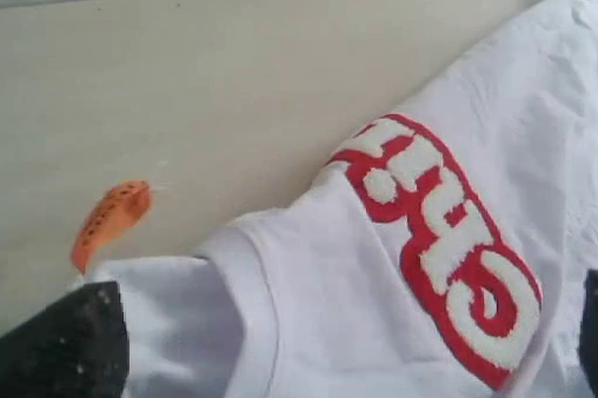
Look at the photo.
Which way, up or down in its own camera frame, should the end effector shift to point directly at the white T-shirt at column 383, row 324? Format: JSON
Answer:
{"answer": "down"}
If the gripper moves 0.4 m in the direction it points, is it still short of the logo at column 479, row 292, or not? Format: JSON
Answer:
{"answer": false}
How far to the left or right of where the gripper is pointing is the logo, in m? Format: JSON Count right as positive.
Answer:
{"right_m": 0.07}
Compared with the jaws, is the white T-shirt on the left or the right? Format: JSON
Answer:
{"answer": "right"}
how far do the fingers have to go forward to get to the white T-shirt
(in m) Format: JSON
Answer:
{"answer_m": 0.13}
